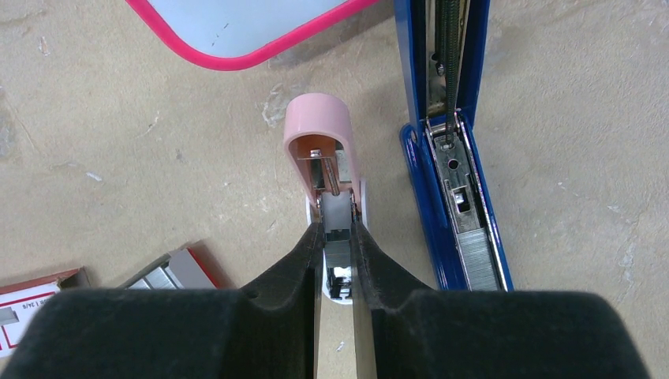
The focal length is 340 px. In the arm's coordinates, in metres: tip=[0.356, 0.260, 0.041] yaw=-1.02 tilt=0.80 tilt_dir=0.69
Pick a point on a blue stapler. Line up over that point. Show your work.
Blue stapler: at (442, 25)
Going straight down, the gripper lands at: (338, 227)
Offset right in the picture ≈ 0.037 m
Offset up in the picture ≈ 0.070 m
Picture right, in the arm's axes = (cos(yaw), sin(yaw)) = (cos(-1.02), sin(-1.02)) = (0.523, -0.852)
Picture up, in the arm's axes = (-sin(yaw), cos(yaw)) = (0.852, 0.523)
Move = offset right × picture right + offset up × picture up = 0.037 × (0.523, -0.852) + 0.070 × (0.852, 0.523) = (0.079, 0.005) m
New position = tip + move = (0.356, 0.260) + (0.079, 0.005) = (0.435, 0.265) m
Distance to move = √(0.079² + 0.005²) = 0.079 m
Lined up to begin with (within 0.02 m)? 0.079 ≥ 0.02, so no
